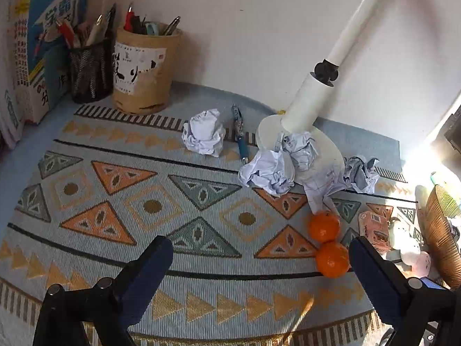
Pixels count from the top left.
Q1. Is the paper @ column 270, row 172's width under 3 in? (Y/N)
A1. Y

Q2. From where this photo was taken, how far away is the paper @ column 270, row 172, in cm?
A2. 23.5 cm

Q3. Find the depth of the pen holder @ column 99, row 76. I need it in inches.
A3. 9.2 in

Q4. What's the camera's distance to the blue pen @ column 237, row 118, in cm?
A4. 32.6 cm

